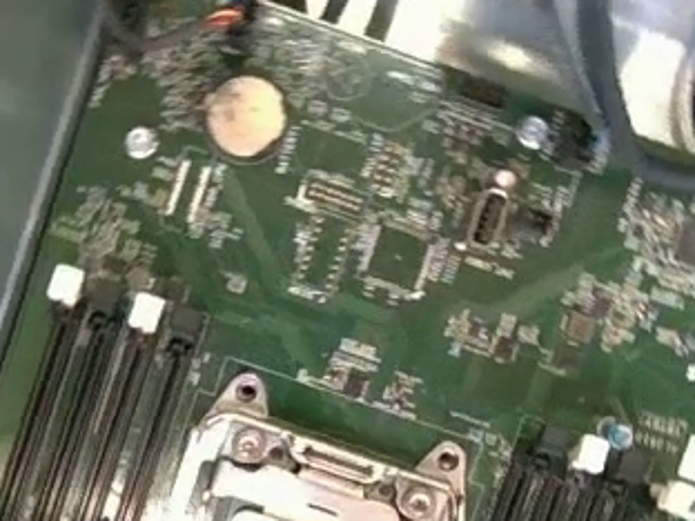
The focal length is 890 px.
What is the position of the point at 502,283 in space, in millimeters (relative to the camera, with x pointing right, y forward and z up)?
(40, 235, -7)

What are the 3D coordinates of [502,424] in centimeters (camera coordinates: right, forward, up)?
(4.1, 23.4, -4.3)

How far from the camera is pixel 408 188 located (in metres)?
0.234

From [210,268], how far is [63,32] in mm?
67

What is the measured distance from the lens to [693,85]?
24.7 cm

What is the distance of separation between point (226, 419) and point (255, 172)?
0.064m

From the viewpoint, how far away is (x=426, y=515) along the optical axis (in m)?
0.223

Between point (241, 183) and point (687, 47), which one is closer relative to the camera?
point (241, 183)

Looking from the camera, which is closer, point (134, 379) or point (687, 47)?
point (134, 379)

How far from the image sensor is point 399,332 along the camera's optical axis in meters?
0.232

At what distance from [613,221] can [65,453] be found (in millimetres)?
155

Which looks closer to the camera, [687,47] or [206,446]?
[206,446]

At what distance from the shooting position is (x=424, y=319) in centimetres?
23.3

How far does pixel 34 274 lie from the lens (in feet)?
0.738

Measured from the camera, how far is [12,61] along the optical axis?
0.177 meters

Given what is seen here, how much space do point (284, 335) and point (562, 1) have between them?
119 millimetres

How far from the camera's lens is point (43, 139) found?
212 millimetres

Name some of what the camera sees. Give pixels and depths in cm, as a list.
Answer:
- cpu cover (328, 479): 22.4 cm
